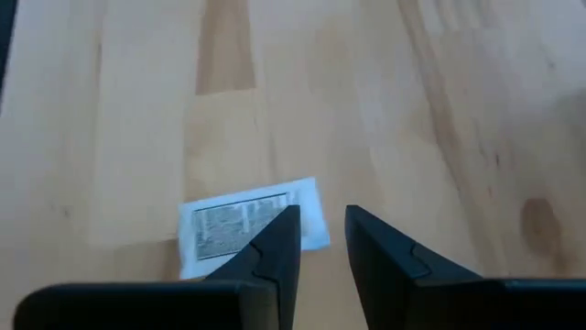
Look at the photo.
Q: In the image seen by the wrist camera, must the arm shift upward or downward to aim at the square white-grey sachet at 233,225?
A: down
Q: Could you estimate how far the square white-grey sachet at 233,225 is from the camera (mm)? A rough figure will do. Number only.
A: 131
Q: Does the square white-grey sachet at 233,225 appear on the left or right relative to the tool tip?
A: left
